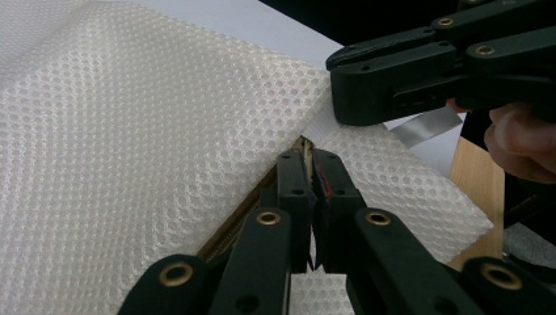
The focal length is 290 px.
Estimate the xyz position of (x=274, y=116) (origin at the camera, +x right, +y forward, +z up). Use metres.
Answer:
(-0.001, 0.109, 0.016)

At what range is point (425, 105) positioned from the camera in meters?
0.102

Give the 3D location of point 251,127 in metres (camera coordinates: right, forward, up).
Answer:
(-0.011, 0.112, 0.012)

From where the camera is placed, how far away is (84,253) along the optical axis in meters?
0.129

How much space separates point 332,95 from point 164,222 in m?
0.081

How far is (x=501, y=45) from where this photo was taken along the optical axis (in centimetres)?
9.3

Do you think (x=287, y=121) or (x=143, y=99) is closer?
(x=287, y=121)

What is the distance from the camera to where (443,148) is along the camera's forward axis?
0.257 m

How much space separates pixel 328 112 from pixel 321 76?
14 millimetres

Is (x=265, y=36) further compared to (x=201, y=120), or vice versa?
(x=265, y=36)

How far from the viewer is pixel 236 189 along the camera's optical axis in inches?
4.23

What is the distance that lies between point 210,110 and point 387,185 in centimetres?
8.5

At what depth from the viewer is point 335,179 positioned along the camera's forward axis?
3.16 inches

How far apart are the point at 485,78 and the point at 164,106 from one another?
0.455 feet

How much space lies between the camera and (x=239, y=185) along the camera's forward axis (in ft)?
0.352

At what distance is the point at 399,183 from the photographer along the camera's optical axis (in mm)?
121

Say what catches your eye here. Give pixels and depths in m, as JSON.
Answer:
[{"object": "brown zipper strip", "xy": [251, 202], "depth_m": 0.110}]
